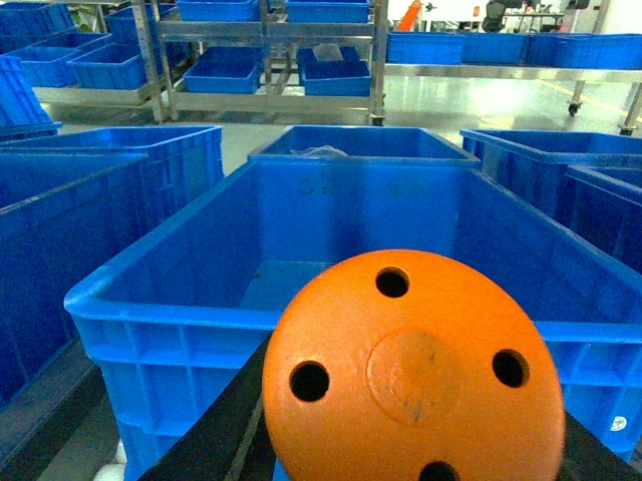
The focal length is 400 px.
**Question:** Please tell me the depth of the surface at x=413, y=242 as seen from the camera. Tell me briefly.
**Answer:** Close to 604 mm.

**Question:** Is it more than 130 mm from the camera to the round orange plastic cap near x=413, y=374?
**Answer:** No

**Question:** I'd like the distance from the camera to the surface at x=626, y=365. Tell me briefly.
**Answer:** Roughly 191 mm.

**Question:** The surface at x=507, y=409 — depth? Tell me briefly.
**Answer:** 65 mm or so.

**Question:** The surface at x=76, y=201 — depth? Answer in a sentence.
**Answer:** The surface at x=76, y=201 sits about 438 mm away.

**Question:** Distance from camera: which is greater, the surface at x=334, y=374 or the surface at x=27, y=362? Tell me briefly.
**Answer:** Farther: the surface at x=27, y=362

